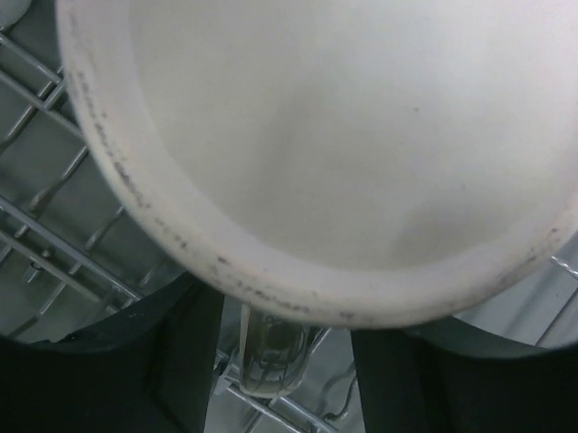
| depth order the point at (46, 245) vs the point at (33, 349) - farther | point at (46, 245) |
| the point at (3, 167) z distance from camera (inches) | 6.6 |
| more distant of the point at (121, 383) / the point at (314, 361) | point at (314, 361) |
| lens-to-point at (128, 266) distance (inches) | 7.1 |
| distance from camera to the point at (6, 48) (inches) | 6.5 |
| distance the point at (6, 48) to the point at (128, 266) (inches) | 4.2 |
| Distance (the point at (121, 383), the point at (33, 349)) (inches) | 0.9 |
